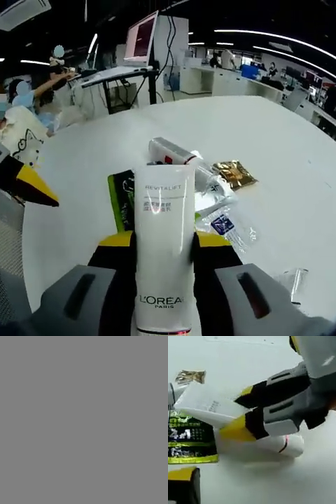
> Estimate depth: the gold sachet seen at (190, 376).
32.7 cm
> Along the viewing direction, how far away is the tube seen at (203, 402)?
20.4 cm
> From this vantage point, how far off is pixel (214, 388)?
32.1 cm
> what depth is the white round table seen at (276, 352) at
53.6 cm
> What's the depth to the green-black sachet seen at (177, 436)?
22.5 cm
> How far is pixel (196, 453) from where the picture was taken?
21.6 cm
> What's the depth to pixel (289, 421)?
15.1 cm
> How far is pixel (200, 442) from where the picture was taken?
23.0 cm
